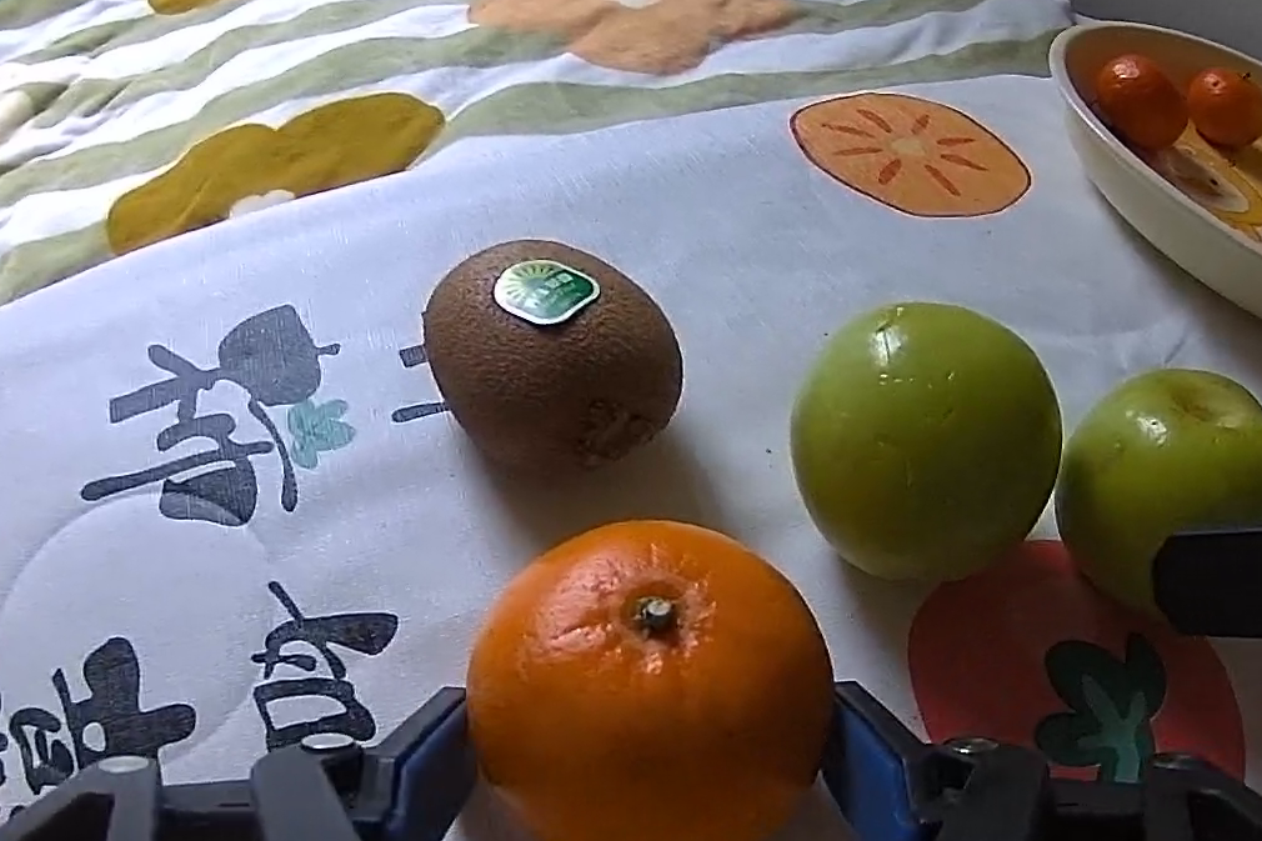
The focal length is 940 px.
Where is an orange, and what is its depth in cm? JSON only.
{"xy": [647, 692], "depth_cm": 11.9}
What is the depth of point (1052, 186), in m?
0.290
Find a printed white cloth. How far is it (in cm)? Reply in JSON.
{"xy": [41, 530], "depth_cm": 18.5}
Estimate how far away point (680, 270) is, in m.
0.249
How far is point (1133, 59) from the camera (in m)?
0.291
